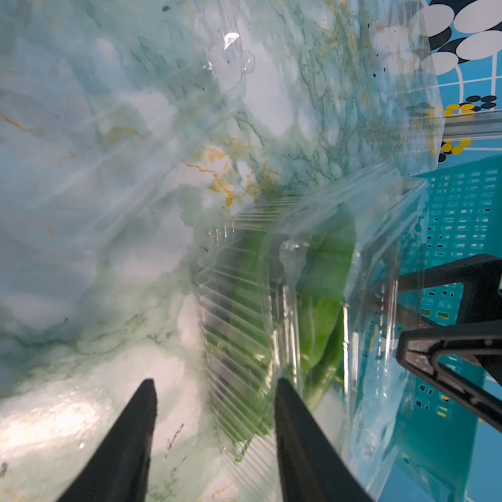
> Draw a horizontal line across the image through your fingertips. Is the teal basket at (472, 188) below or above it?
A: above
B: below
A
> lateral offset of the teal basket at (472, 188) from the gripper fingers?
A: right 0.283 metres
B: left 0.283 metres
A
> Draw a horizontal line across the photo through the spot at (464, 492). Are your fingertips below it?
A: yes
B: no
B
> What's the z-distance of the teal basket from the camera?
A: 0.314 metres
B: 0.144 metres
A
